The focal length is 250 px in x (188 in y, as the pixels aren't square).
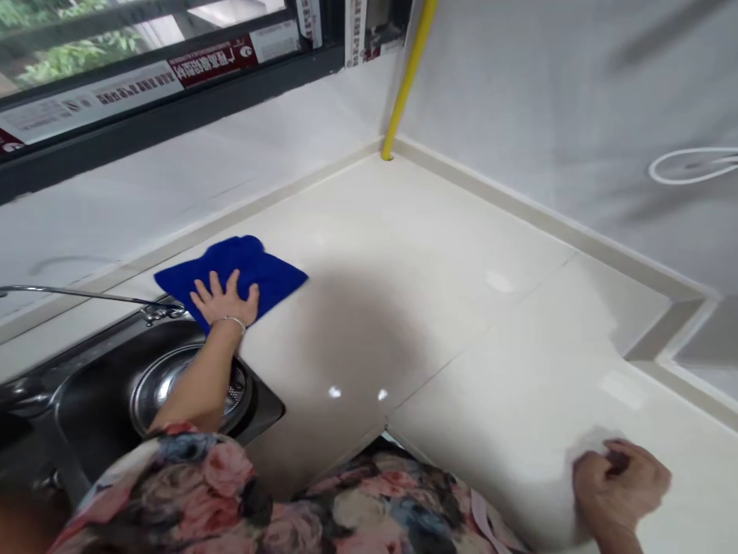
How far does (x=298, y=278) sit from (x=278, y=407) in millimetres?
301

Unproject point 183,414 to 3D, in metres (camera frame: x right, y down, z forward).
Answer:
(-0.223, 0.217, 0.277)

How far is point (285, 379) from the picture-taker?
1.347ft

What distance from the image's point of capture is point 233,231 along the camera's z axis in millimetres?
523

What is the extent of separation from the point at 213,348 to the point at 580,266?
0.728 meters

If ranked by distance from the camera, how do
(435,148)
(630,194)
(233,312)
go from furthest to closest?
(435,148) → (630,194) → (233,312)

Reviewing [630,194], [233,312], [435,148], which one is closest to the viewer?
[233,312]

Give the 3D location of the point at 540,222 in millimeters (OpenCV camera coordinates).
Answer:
(371, -157, 596)

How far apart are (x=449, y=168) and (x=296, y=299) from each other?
1.761ft

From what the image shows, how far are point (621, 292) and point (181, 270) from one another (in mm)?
898

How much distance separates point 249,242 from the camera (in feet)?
1.696

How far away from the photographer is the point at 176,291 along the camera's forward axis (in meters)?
0.463

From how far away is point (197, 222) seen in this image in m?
0.477

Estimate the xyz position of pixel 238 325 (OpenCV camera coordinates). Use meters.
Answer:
(-0.226, 0.111, 0.411)

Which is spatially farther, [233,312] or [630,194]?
[630,194]

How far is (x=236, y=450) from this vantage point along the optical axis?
0.237 metres

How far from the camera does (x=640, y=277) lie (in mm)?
591

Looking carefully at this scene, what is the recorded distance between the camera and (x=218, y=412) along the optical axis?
11.75 inches

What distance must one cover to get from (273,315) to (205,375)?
16.1 centimetres

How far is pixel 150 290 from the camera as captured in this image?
464mm

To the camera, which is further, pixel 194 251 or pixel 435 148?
pixel 435 148

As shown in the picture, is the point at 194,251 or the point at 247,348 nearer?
the point at 247,348

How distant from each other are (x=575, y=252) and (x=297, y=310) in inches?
23.79
